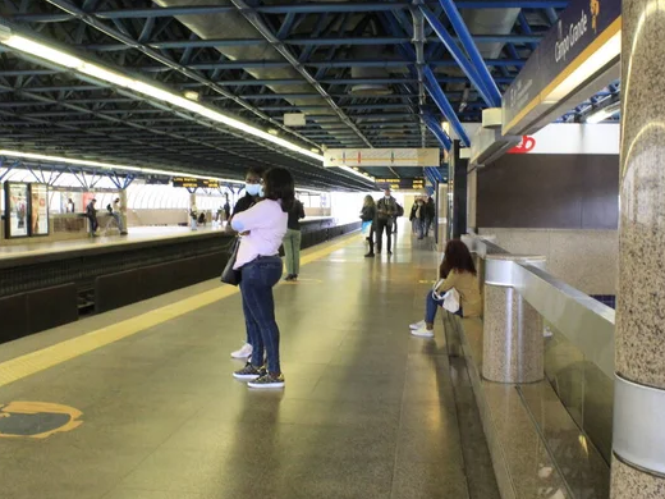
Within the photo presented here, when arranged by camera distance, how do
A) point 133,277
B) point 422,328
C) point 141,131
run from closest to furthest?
1. point 422,328
2. point 133,277
3. point 141,131

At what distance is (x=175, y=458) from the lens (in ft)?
13.2

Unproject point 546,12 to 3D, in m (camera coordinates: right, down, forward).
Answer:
(2.96, -3.28, 9.75)

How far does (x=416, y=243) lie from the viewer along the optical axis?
26.8 meters

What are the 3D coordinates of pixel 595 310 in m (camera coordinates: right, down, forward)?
(1.02, 0.24, 2.74)

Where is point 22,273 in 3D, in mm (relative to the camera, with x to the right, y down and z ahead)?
(-4666, 356, 10536)

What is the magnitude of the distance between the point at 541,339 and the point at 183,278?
1260 centimetres

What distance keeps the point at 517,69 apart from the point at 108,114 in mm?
12628

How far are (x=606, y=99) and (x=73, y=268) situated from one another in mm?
12335

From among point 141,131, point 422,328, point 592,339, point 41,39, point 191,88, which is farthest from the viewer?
point 141,131

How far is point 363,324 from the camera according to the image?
8.46m

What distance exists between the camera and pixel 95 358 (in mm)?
6410

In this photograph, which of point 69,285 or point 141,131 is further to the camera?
point 141,131

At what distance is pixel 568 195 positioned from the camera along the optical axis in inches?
559

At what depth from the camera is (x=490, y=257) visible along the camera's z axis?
196 inches

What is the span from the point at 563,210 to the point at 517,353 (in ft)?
33.6

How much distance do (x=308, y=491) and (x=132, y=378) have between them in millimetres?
2635

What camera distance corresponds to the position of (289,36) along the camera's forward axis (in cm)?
1105

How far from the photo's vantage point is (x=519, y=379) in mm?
4789

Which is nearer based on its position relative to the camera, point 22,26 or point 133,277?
point 22,26

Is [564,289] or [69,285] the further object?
[69,285]

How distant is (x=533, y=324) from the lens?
467 centimetres

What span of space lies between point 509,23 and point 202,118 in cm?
1345
